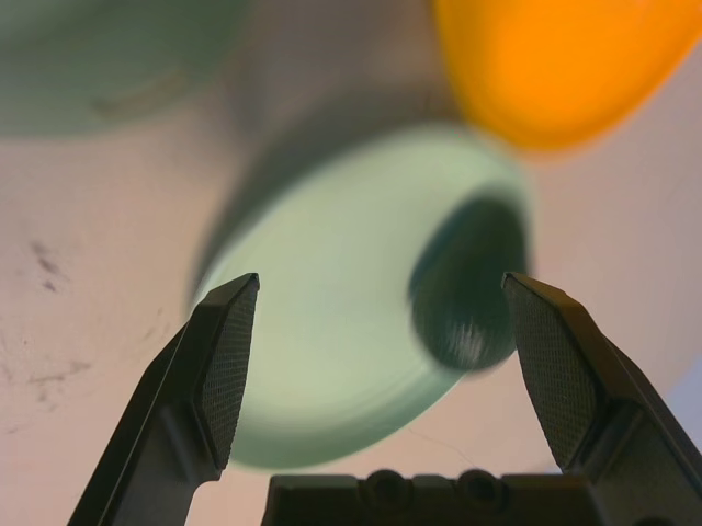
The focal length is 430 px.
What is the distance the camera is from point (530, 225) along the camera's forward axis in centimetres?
25.4

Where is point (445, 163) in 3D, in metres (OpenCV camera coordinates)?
(0.047, -0.046, 0.200)

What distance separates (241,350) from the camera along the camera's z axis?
112mm

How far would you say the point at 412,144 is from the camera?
0.607 ft

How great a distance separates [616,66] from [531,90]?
0.055m

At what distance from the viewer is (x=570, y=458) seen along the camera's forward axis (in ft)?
0.285

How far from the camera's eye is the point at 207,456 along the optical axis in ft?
0.293

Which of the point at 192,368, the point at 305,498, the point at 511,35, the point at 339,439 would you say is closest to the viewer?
the point at 305,498

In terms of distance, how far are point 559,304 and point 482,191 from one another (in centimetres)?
13.0

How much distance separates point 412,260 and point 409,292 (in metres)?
0.022

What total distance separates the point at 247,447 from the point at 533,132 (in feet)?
0.746

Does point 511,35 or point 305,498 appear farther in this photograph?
point 511,35

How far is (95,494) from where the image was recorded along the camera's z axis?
64 millimetres

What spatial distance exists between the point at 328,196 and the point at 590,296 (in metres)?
0.265

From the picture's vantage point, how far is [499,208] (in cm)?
23.2

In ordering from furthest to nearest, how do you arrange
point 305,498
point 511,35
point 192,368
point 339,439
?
point 339,439, point 511,35, point 192,368, point 305,498

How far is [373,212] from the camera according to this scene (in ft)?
0.647

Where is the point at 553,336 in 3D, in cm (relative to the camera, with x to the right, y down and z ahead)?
(4.8, 1.7, 9.8)

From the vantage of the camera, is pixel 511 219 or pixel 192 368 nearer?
pixel 192 368

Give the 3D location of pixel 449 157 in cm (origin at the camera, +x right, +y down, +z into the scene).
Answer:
(4.8, -4.8, 19.8)

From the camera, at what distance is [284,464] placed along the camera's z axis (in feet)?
0.858

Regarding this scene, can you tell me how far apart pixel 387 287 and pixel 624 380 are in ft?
0.505

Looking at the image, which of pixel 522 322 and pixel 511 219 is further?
pixel 511 219
